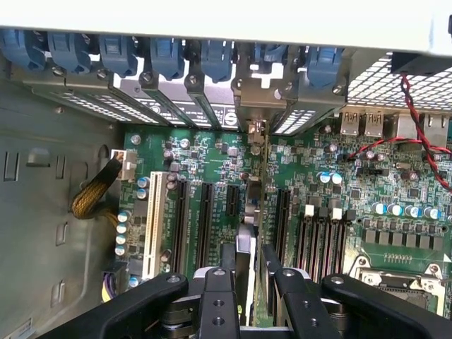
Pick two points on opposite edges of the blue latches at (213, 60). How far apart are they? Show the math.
Physical size: about 1.2 cm
Edges: (201, 60), (232, 62)
Size in pixels = sqrt((232 - 201)^2 + (62 - 60)^2) = 31 px
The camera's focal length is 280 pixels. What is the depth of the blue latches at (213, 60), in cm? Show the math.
Distance = focal length * physical size / size in pixels = 280 * 1.2 / 31 = 10.8 cm
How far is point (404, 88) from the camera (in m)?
0.11
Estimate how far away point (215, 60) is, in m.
0.11
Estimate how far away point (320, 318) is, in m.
0.08
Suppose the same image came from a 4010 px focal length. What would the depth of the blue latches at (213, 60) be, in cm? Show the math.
Distance = focal length * physical size / size in pixels = 4010 * 1.2 / 31 = 155.2 cm
